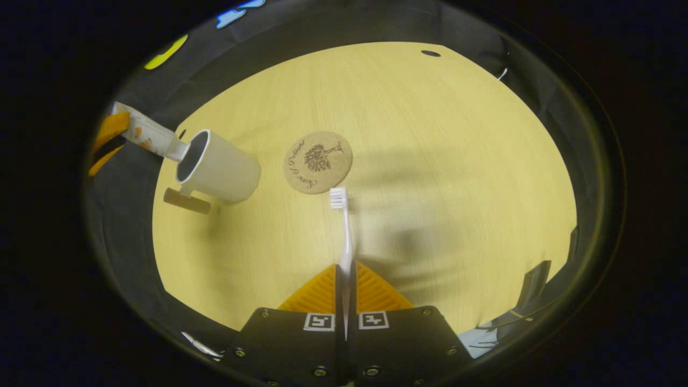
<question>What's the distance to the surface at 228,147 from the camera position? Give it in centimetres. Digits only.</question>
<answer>15.8</answer>
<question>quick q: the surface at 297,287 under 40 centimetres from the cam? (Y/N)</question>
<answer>Y</answer>
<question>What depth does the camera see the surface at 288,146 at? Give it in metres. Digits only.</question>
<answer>0.226</answer>
